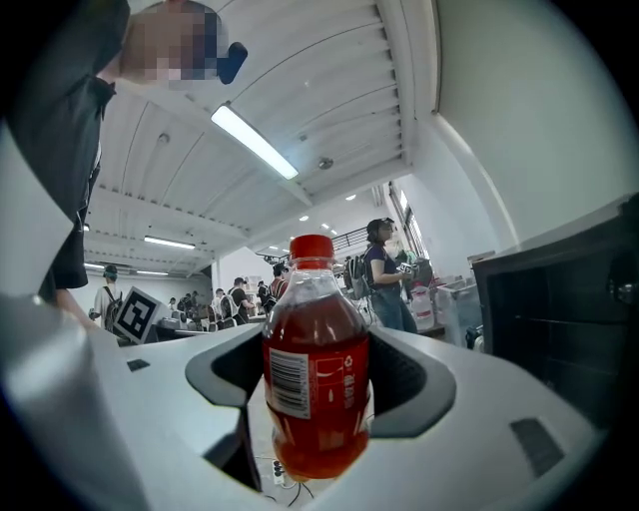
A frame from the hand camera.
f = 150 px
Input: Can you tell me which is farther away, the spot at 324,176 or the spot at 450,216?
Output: The spot at 324,176
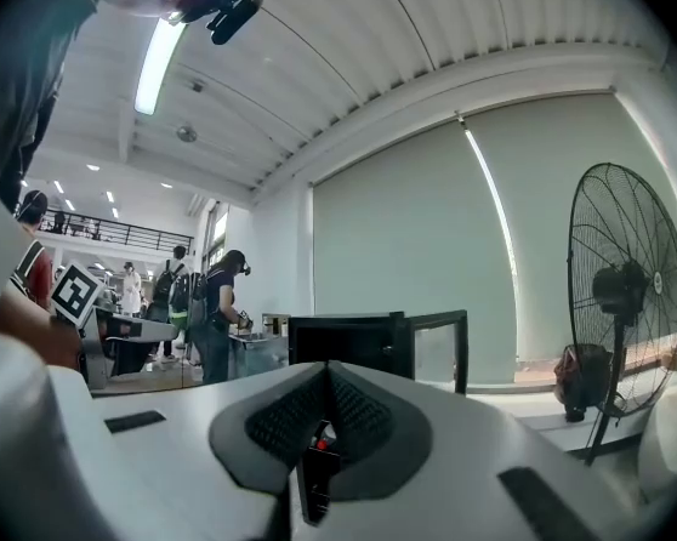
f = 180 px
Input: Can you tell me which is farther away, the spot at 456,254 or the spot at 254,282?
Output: The spot at 254,282
